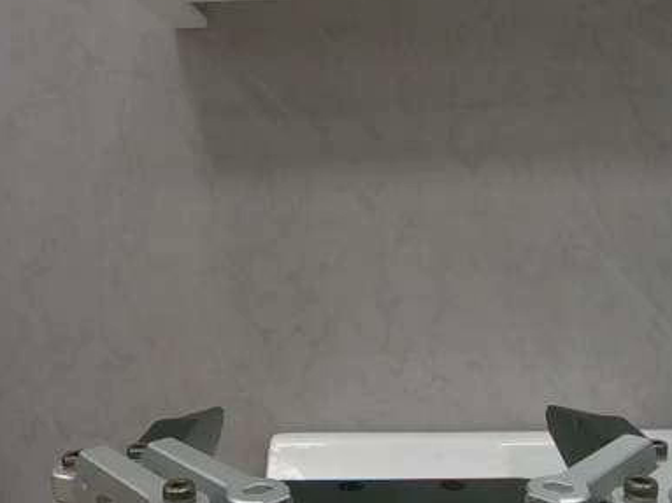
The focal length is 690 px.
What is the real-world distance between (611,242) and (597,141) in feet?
0.29

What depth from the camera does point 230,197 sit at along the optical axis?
0.61 metres

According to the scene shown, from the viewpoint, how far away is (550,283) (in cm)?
59.9

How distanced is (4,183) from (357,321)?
338 millimetres

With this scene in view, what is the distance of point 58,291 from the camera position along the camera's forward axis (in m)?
0.63

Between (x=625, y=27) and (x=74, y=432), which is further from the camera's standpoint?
(x=74, y=432)

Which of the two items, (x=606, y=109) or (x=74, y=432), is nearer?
(x=606, y=109)

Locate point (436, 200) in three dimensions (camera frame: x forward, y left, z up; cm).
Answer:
(59.6, -8.6, 4.4)

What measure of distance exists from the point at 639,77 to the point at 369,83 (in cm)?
22.6

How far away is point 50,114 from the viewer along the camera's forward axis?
0.61 meters

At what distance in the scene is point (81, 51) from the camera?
600mm

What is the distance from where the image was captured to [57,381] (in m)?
0.64

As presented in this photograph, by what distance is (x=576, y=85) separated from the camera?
576 mm

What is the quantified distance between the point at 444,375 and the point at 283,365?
0.14 meters

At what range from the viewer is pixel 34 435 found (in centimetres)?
64.9

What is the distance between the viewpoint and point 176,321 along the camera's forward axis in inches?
24.62

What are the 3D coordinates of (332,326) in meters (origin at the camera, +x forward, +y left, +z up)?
(0.616, 0.003, -0.067)

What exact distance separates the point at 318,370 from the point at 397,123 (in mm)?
230

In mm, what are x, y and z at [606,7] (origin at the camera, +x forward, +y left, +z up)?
(567, -224, 202)

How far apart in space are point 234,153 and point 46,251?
194mm
